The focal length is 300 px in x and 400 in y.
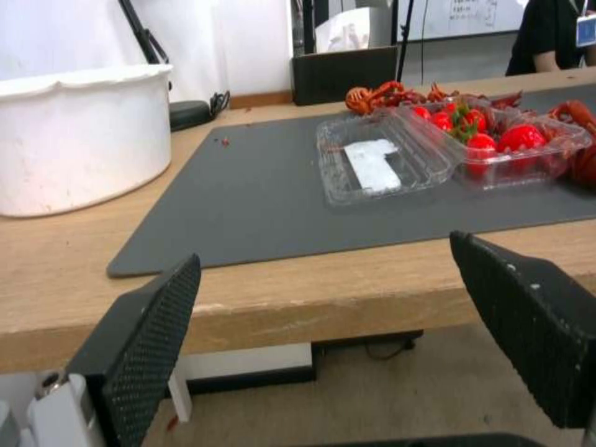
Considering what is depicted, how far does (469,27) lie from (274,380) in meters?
2.76

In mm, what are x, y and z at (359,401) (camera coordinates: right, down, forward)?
(214, 441, 1057)

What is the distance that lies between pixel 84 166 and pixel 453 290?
0.32 metres

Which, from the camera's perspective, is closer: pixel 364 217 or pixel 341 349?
pixel 364 217

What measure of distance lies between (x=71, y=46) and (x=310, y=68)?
57.4cm

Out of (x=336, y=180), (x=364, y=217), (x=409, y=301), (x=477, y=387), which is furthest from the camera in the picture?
(x=477, y=387)

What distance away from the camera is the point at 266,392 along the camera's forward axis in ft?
3.63

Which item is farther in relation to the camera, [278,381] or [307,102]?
[278,381]

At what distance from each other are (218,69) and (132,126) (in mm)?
485

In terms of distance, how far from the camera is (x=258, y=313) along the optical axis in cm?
17.2

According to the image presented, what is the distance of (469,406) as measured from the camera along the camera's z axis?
101.5cm

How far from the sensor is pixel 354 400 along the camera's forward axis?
3.473 feet

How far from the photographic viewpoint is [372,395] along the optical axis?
42.00 inches

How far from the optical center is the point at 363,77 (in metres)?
0.67

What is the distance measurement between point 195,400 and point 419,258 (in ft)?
3.59

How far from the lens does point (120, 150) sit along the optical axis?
309mm

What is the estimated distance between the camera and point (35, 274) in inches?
8.72

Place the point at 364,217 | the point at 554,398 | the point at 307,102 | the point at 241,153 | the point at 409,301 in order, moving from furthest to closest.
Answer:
the point at 307,102, the point at 241,153, the point at 364,217, the point at 409,301, the point at 554,398

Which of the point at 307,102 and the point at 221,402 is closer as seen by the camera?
the point at 307,102

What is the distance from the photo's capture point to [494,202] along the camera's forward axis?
0.24 m

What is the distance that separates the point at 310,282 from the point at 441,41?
10.408ft

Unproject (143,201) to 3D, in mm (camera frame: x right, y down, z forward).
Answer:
(-157, -22, 313)

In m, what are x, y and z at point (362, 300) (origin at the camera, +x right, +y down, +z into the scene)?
(0.036, 0.029, 0.171)
